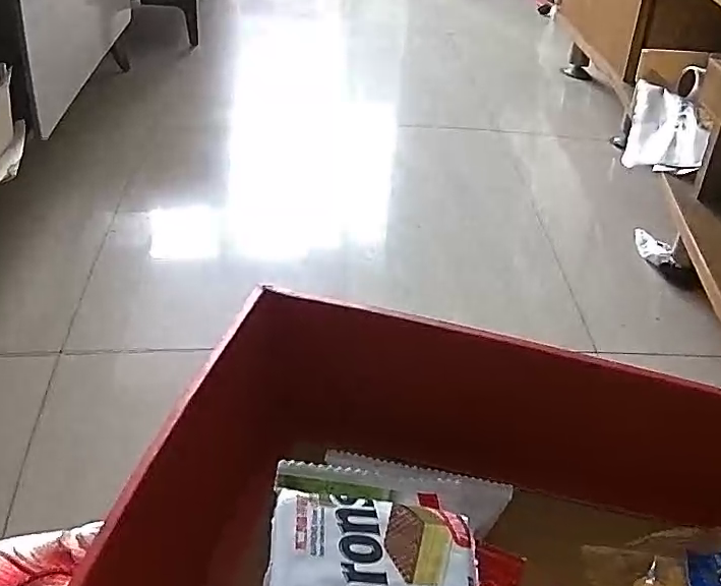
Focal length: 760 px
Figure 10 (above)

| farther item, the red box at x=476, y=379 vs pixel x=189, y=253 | Pixel x=189, y=253. |
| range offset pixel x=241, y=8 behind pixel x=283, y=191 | 78.4 centimeters. |
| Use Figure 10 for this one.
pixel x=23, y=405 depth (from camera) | 70.2 centimeters. |
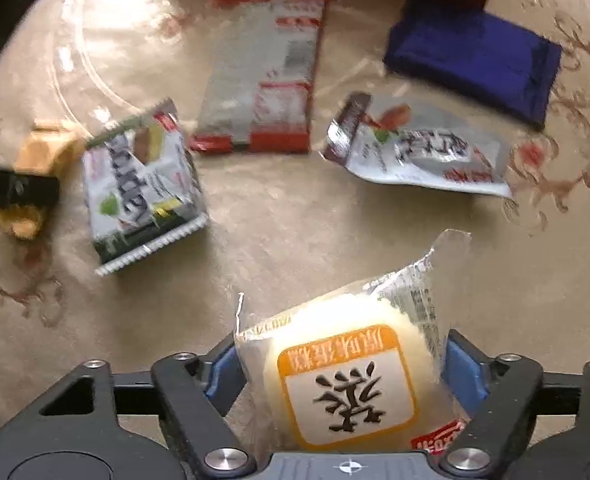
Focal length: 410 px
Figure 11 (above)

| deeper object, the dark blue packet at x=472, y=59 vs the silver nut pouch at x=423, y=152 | The dark blue packet. |
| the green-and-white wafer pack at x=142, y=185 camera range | 18.1 centimeters. |
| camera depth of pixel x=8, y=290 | 19.0 centimeters. |
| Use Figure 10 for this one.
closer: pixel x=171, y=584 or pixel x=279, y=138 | Pixel x=171, y=584. |
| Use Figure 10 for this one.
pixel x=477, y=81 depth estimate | 147.1 centimeters. |
